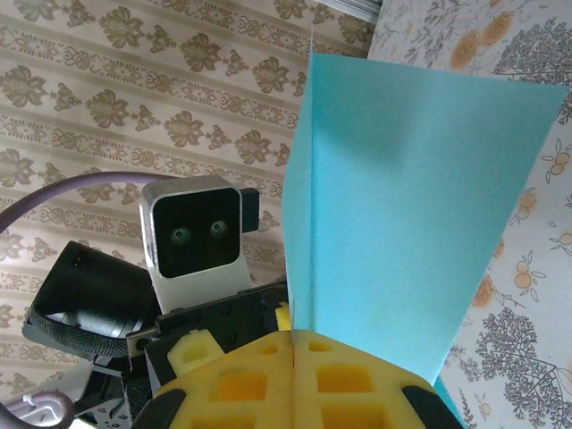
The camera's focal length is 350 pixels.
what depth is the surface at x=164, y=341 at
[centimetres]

14.1 cm.

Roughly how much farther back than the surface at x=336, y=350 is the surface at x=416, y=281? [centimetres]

4.9 cm.

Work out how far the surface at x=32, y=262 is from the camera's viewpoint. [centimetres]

63.4 cm.

